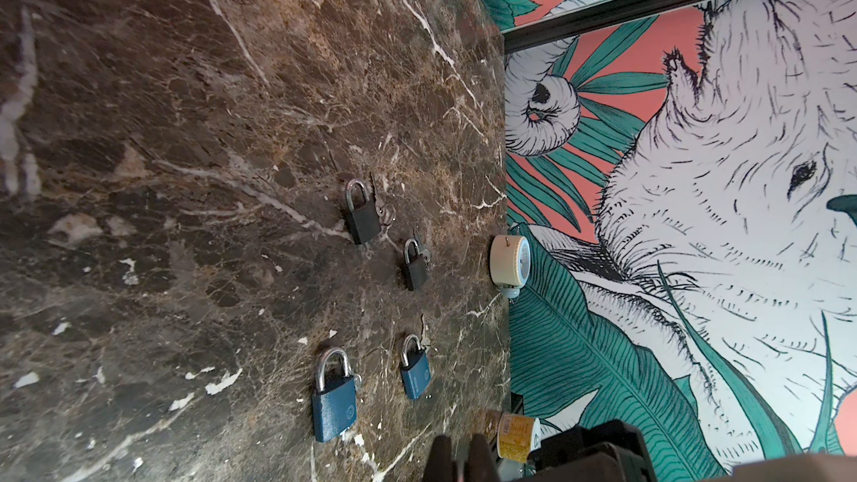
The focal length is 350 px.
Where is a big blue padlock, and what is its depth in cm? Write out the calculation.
Location: (335, 397)
Opposite edges: (313, 394), (355, 394)
Span in pixels = 355 - 313 = 42 px
Actual span: about 3.5 cm
Depth = focal length * actual span / span in pixels = 350 * 3.5 / 42 = 29.2 cm
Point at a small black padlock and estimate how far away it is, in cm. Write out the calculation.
Location: (414, 264)
Opposite edges: (410, 238), (417, 288)
Span in pixels = sqrt((417 - 410)^2 + (288 - 238)^2) = 50 px
Actual span: about 5.2 cm
Depth = focal length * actual span / span in pixels = 350 * 5.2 / 50 = 36.4 cm
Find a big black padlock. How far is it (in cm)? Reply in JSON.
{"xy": [360, 217], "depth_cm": 29.9}
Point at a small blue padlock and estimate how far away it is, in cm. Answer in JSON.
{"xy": [414, 372], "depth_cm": 36.8}
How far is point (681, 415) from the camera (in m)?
0.639
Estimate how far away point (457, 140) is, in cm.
49.5
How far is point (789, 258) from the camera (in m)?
0.563
